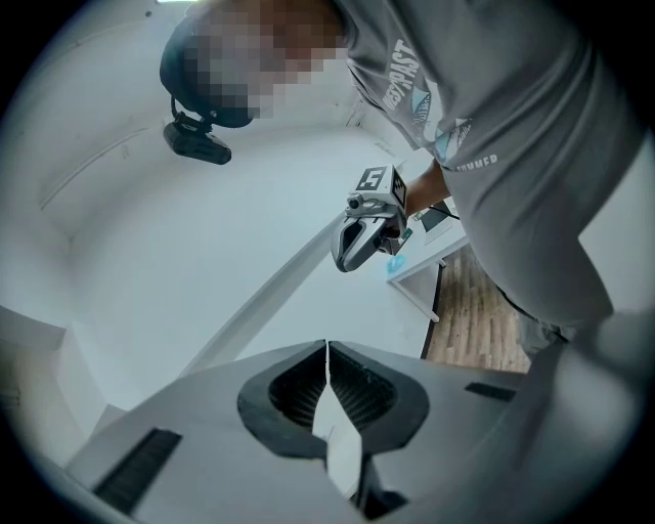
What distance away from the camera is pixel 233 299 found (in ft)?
2.21

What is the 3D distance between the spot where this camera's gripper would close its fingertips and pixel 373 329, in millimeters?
1108

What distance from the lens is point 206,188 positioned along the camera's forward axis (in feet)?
2.62

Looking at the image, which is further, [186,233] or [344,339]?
[344,339]

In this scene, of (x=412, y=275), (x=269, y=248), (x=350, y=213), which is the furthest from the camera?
(x=412, y=275)

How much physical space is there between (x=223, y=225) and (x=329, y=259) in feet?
2.41

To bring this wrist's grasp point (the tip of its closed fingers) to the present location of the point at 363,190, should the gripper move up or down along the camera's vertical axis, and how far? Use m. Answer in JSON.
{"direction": "up", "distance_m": 0.174}

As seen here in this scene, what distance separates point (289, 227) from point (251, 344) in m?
0.74

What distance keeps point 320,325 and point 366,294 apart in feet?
1.43

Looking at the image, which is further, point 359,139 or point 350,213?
point 359,139

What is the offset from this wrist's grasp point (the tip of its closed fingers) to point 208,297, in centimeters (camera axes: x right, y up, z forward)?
(-58.0, -11.4, 51.1)

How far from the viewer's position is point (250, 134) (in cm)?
116.0

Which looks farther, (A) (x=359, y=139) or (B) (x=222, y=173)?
(A) (x=359, y=139)

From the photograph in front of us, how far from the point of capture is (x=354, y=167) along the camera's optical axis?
5.201 ft

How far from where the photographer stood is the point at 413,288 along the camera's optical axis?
1385mm

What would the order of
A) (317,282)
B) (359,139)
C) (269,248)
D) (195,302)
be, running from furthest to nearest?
(359,139) > (317,282) > (269,248) > (195,302)

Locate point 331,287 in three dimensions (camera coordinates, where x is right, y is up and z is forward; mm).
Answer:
(20, -174, 1071)

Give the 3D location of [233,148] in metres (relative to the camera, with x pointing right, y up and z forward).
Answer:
(-0.802, 0.968, 1.019)

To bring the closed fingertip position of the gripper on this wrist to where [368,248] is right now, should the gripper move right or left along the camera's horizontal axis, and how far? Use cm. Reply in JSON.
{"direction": "right", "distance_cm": 5.2}

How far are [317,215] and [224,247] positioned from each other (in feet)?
2.13

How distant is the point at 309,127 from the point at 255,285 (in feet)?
6.80

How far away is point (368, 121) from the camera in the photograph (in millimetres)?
2426

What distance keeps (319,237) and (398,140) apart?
2.88 meters

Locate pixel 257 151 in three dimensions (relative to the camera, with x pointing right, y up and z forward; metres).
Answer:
(-0.613, 0.958, 1.103)

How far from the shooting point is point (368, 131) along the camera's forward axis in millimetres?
2489

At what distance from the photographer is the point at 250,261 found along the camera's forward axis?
30.13 inches

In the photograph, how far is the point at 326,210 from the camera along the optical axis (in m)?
1.15
